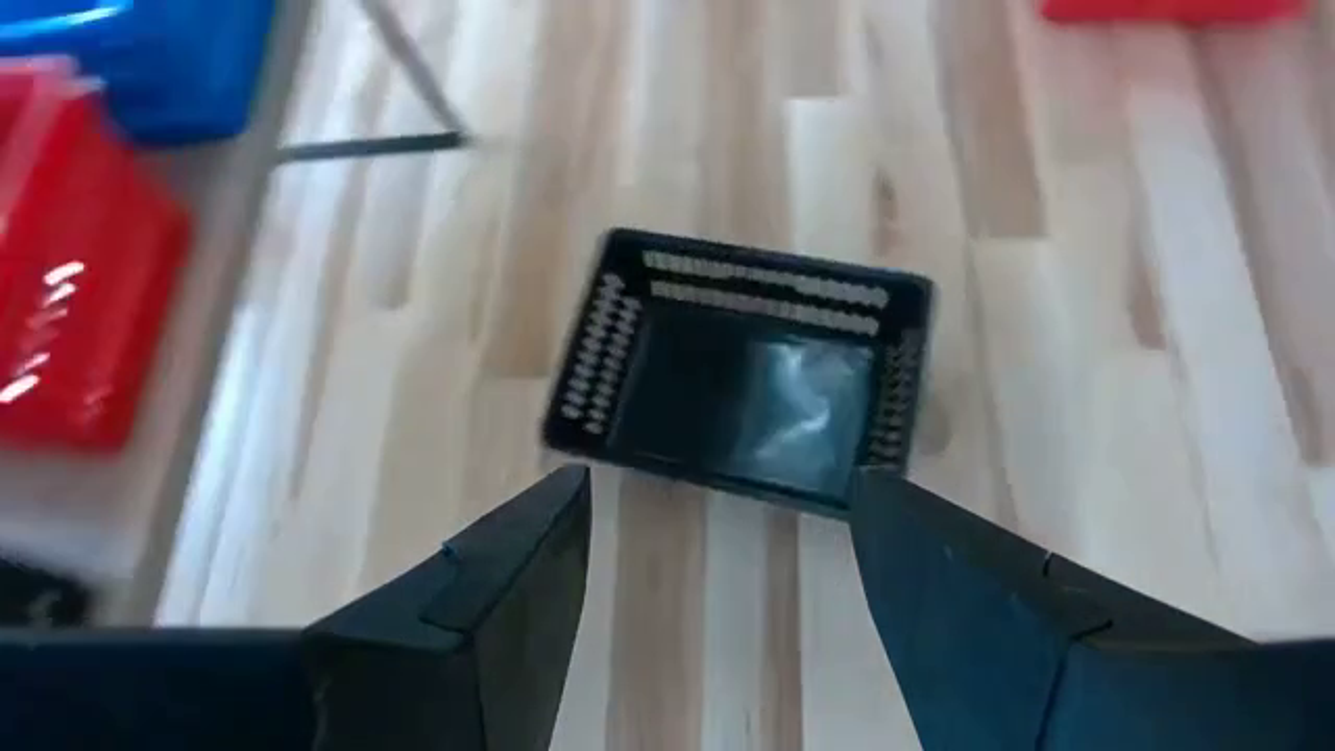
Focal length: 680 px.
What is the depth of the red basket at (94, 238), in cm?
23.0
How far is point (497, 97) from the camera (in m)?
0.44
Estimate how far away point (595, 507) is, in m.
0.34
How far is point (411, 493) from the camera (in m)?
0.36
